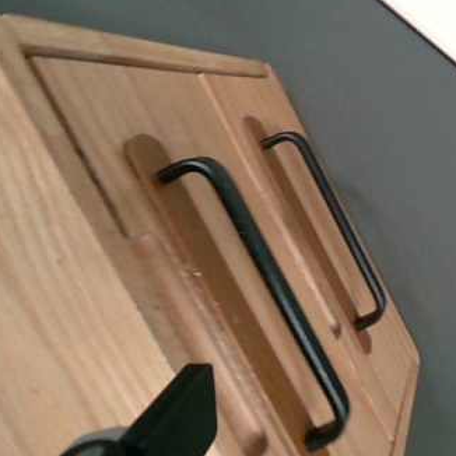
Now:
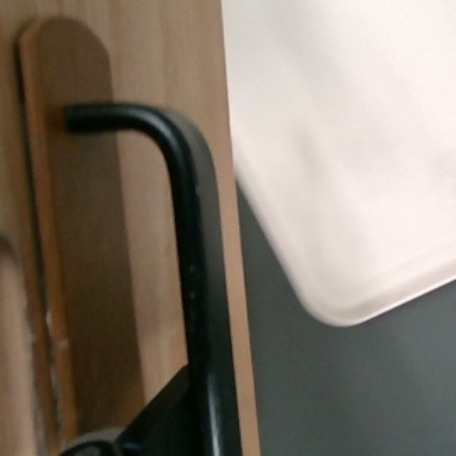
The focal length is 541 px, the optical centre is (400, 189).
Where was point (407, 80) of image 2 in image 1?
out of view
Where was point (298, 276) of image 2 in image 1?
out of view
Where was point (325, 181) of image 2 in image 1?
out of view
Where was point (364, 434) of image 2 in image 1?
out of view
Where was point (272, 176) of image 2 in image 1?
out of view
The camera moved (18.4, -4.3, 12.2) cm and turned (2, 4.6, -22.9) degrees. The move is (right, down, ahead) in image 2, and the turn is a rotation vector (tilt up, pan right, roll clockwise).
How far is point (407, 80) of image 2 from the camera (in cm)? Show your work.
Same point in image 1: out of view, so can't triangulate
Estimated depth ≈ 38.6 cm
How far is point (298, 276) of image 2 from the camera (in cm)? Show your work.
Same point in image 1: out of view, so can't triangulate
Estimated depth ≈ 40.8 cm
